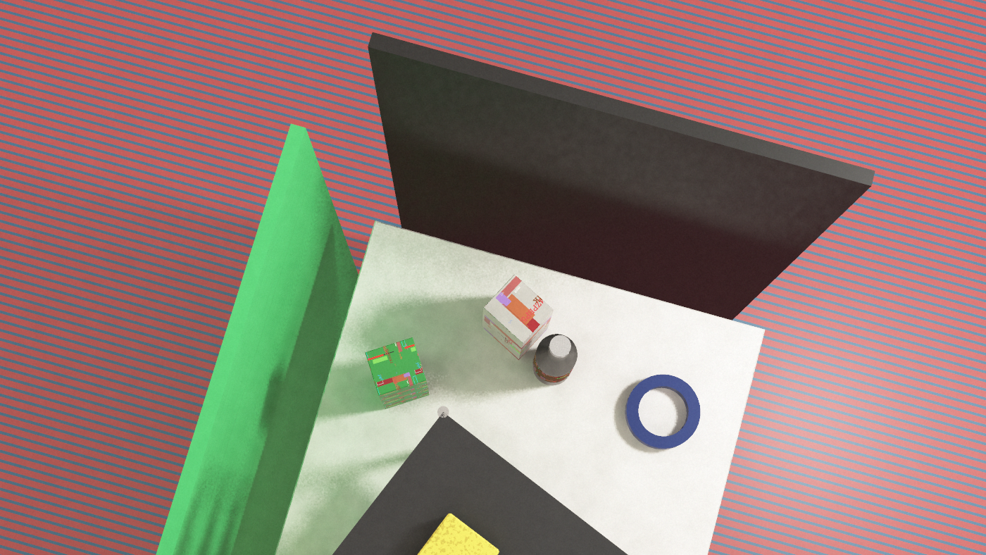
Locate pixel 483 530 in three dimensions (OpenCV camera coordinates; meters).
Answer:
(-0.011, 0.298, 1.990)

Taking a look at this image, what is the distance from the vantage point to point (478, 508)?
1995mm

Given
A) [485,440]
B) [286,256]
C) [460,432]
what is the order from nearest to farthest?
[460,432] < [286,256] < [485,440]

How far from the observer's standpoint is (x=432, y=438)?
200.8cm

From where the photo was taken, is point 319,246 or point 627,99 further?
point 627,99

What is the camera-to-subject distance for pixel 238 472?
2446 mm

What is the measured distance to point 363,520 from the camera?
1.99 m

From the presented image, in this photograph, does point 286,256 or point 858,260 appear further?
point 858,260

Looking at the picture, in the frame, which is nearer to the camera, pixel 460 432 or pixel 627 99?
pixel 460 432

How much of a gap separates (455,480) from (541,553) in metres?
0.13

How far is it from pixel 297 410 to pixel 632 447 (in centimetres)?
65.1

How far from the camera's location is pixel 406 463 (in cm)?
200.3

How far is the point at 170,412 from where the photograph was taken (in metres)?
3.42

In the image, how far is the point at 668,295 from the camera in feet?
10.22

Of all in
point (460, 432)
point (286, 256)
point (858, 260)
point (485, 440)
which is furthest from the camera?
point (858, 260)

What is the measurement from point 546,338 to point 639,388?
20.0 centimetres

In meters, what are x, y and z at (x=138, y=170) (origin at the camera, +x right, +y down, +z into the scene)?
(-0.734, -0.222, 3.500)

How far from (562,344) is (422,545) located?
0.47m

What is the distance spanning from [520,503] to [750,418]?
1516mm

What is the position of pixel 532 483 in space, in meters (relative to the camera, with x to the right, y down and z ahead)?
(0.046, 0.244, 2.001)

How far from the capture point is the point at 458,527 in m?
1.97

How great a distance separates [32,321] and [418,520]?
1.69 metres

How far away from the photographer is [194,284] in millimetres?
3461
